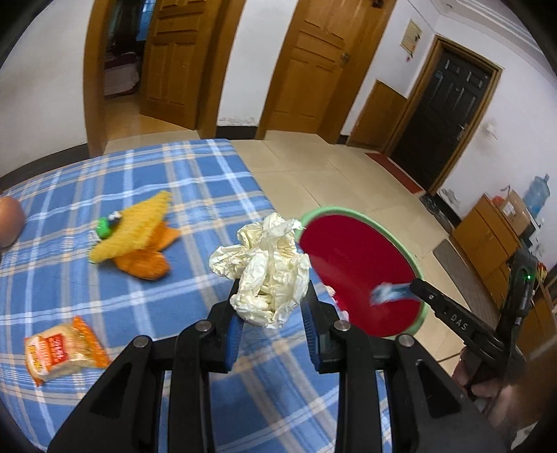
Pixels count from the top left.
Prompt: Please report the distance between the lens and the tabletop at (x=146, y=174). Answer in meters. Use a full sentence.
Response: The range from the camera to the tabletop at (x=146, y=174) is 0.27 m.

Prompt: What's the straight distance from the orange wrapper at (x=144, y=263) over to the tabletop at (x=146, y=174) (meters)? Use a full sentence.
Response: Measured in 3D, the distance from the orange wrapper at (x=144, y=263) to the tabletop at (x=146, y=174) is 0.17 m.

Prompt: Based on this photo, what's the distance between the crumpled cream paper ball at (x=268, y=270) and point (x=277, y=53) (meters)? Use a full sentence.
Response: The vector from the crumpled cream paper ball at (x=268, y=270) to point (x=277, y=53) has a length of 1.67 m.

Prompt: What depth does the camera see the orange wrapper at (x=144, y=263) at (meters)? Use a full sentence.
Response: From where the picture was taken, the orange wrapper at (x=144, y=263) is about 0.16 m away.

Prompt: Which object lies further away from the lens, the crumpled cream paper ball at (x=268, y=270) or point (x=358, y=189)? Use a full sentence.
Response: In terms of distance to the camera, between the crumpled cream paper ball at (x=268, y=270) and point (x=358, y=189) the larger belongs to point (x=358, y=189).

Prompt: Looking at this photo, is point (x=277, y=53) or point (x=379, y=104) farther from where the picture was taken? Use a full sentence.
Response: Of the two, point (x=277, y=53) and point (x=379, y=104), the farther is point (x=379, y=104).

